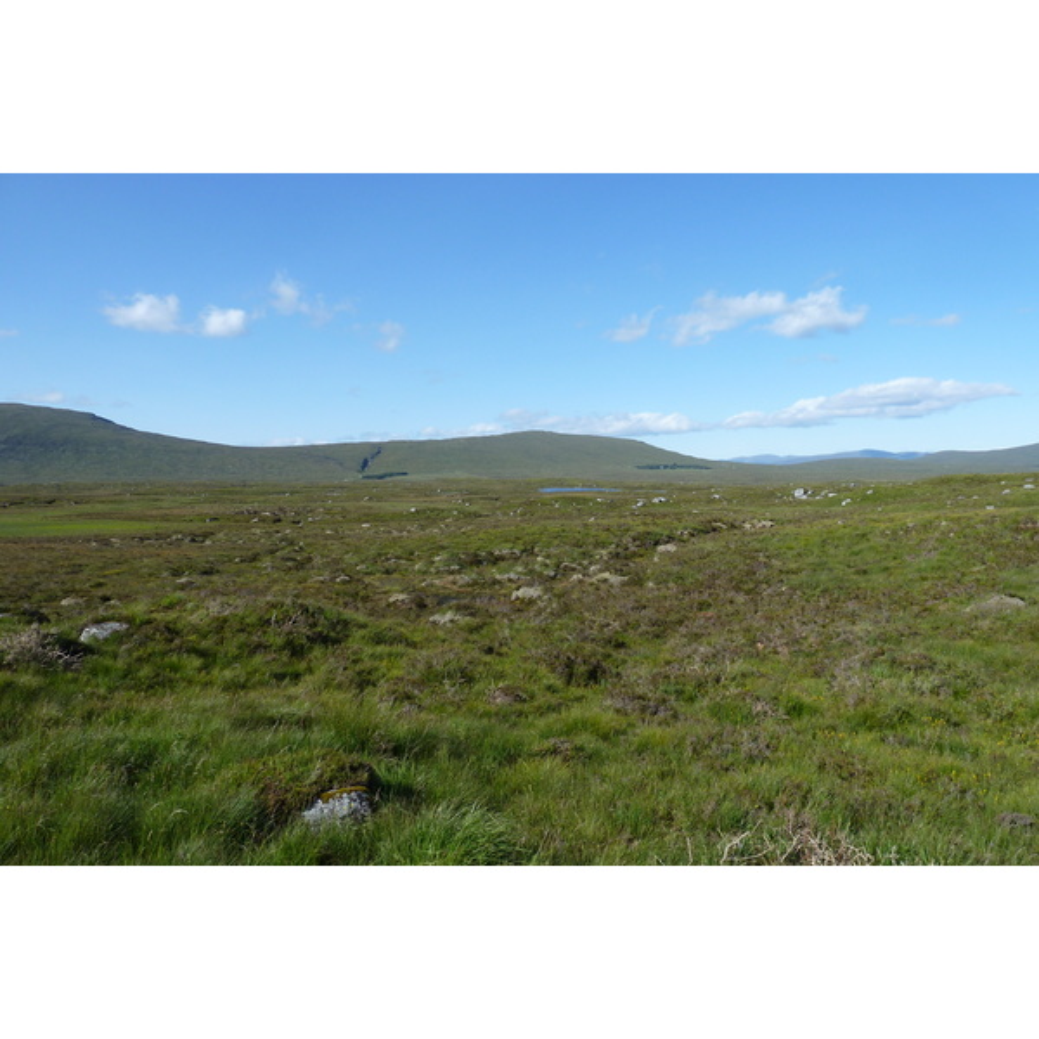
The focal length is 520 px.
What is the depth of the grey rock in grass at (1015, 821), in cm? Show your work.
Edge pixels: (997, 819), (1038, 821)
Actual size ≈ 39.9 cm
Size in pixels = √((1038 - 997)² + (821 - 819)²) = 41 px
Distance from the camera = focal length · actual size / size in pixels = 520 · 39.9 / 41 = 506.0 cm
